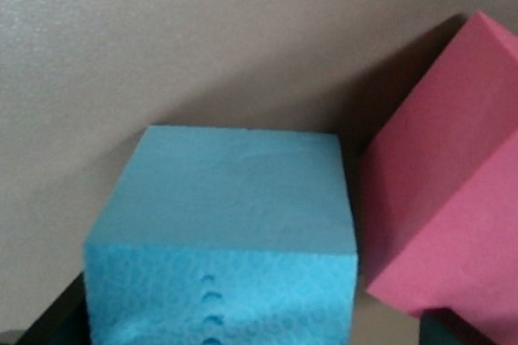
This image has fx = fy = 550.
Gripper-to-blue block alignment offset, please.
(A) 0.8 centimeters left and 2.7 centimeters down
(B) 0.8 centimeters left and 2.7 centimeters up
(B)
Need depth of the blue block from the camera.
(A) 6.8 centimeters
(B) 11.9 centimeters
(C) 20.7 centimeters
(B)
